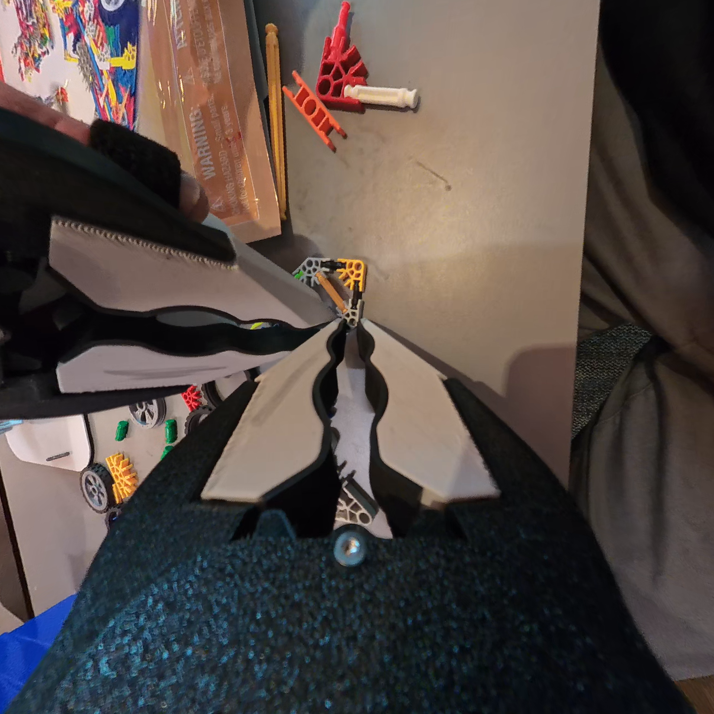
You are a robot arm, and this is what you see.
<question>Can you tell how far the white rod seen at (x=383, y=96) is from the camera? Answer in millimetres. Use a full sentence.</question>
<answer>The z-distance from the camera to the white rod seen at (x=383, y=96) is 127 millimetres.</answer>
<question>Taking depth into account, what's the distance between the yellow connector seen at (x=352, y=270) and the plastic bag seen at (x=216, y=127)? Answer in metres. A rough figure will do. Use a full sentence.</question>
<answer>The straight-line distance between the yellow connector seen at (x=352, y=270) and the plastic bag seen at (x=216, y=127) is 0.10 metres.</answer>
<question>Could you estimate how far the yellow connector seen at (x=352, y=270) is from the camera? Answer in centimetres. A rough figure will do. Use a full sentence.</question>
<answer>The yellow connector seen at (x=352, y=270) appears at a camera distance of 15 centimetres.</answer>
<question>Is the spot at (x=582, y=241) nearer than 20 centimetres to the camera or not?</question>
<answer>yes</answer>
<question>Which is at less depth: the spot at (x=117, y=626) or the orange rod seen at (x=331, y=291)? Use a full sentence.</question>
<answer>Looking at the spot at (x=117, y=626) and the orange rod seen at (x=331, y=291), what sits nearer the lens is the spot at (x=117, y=626).</answer>
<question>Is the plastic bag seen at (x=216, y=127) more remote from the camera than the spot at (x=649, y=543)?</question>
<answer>no</answer>
